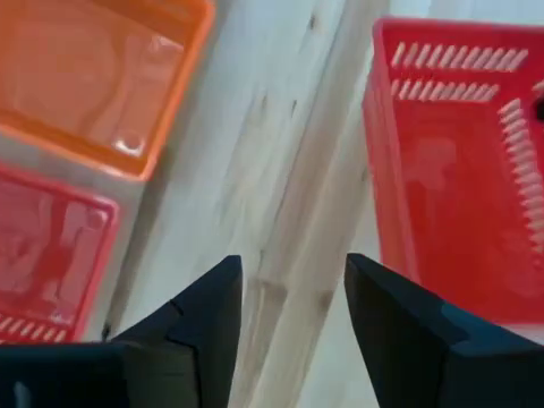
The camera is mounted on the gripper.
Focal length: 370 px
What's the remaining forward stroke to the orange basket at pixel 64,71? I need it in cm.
around 17.3 cm

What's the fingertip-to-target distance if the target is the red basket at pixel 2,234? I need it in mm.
around 234 mm

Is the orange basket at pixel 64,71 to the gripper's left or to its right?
left

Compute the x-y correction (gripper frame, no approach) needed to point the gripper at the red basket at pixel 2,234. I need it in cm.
left 18.7 cm, then down 4.7 cm

